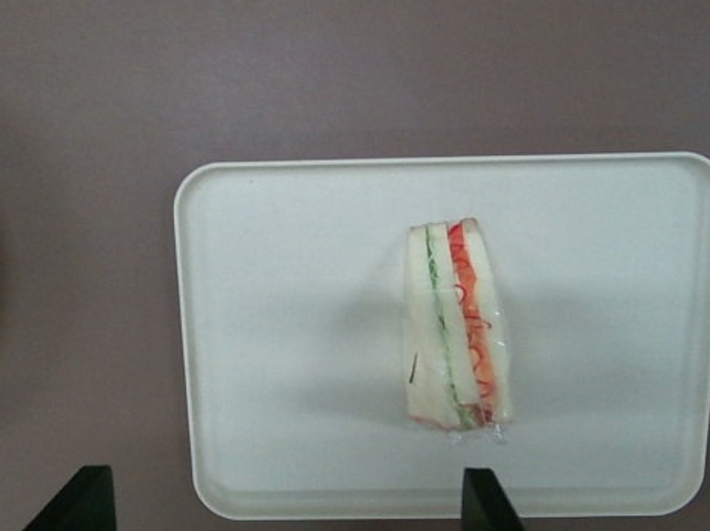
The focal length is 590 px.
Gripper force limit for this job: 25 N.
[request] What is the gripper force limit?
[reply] The gripper force limit is 25 N.
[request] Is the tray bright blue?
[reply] No, the tray is white or off-white.
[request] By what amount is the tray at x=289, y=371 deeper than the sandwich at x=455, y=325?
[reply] Just about 7.1 centimeters.
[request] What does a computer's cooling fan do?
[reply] It moves air to carry heat away from the computer's parts.
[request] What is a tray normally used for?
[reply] It is used for carrying or serving food and other items.
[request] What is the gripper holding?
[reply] Nothing
